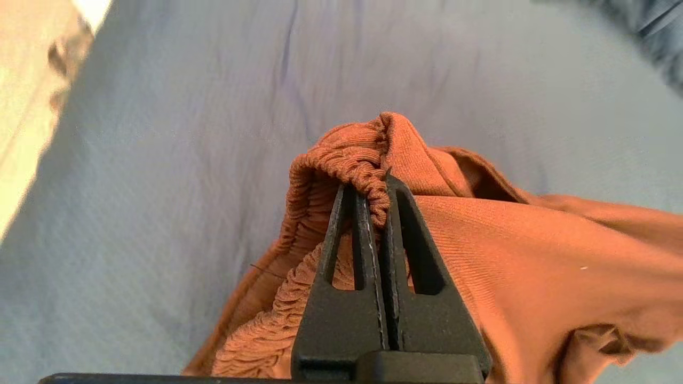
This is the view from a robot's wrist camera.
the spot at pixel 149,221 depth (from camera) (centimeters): 30.1
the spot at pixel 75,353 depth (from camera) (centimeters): 26.7
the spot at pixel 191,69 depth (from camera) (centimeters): 33.7
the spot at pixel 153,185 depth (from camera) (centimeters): 30.6
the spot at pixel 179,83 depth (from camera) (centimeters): 33.0
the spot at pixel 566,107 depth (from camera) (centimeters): 56.0
